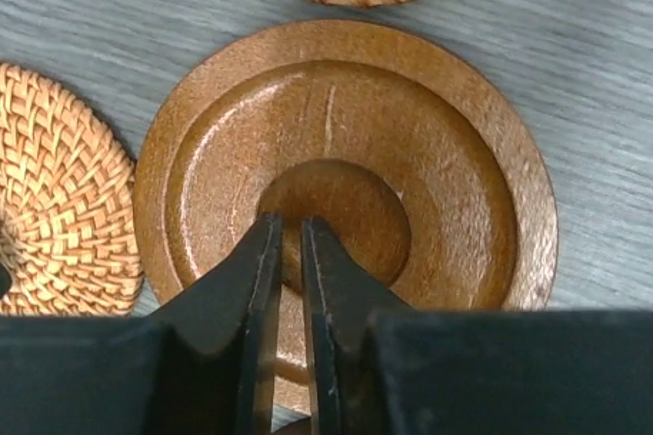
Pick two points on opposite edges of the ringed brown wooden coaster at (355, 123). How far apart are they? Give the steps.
Physical span ≈ 10.6 cm
Edge pixels: (152, 280), (517, 116)
Span in the image = √((517 - 152)² + (280 - 116)²) = 400 px
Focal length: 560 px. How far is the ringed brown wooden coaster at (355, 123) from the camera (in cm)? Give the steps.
Depth = focal length × physical span / span in the image = 560 × 10.6 / 400 = 14.8 cm
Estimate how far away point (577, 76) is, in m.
0.129
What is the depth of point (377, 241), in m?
0.142
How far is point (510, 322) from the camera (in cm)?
3.4
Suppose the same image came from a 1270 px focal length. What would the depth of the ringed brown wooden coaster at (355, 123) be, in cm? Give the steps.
Depth = focal length × physical span / span in the image = 1270 × 10.6 / 400 = 33.7 cm
